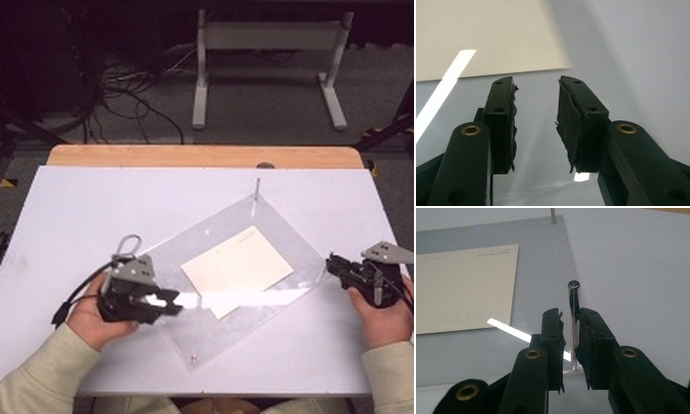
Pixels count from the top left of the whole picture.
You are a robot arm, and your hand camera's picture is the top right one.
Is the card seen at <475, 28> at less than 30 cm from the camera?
yep

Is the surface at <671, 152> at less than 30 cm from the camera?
yep

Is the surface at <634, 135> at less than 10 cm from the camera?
yep

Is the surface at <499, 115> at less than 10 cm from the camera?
yep

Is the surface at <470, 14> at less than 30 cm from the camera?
yep

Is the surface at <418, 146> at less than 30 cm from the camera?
yep

